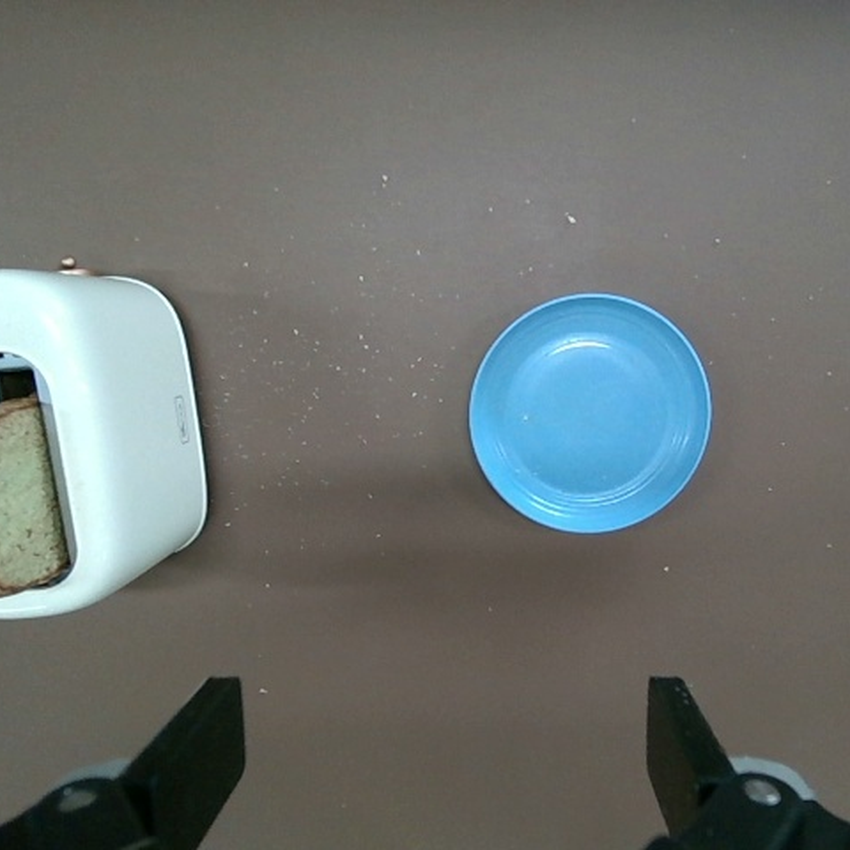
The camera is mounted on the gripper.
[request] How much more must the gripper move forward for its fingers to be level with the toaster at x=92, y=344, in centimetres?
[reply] 27.6 cm.
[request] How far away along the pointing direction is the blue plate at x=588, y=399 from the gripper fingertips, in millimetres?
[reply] 418 mm.
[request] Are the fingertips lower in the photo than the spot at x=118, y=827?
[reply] No.
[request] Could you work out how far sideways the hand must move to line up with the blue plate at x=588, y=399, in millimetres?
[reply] Right by 91 mm.
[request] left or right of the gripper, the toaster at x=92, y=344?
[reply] Left.
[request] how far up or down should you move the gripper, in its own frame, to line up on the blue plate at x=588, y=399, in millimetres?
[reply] Up by 54 mm.
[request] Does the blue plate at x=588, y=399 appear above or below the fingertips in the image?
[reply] Above.
